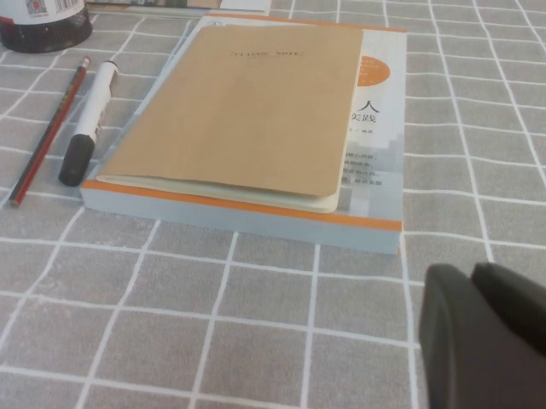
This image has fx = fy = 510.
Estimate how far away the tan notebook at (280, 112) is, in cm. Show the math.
Actual span ≈ 13.7 cm
Edges: (155, 96), (348, 121)
Apparent span = √((348 - 155)² + (121 - 96)²) = 195 px
Depth = focal length × actual span / apparent span = 510 × 13.7 / 195 = 35.8 cm
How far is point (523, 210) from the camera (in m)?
0.315
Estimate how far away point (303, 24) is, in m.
0.449
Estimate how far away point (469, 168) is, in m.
0.344
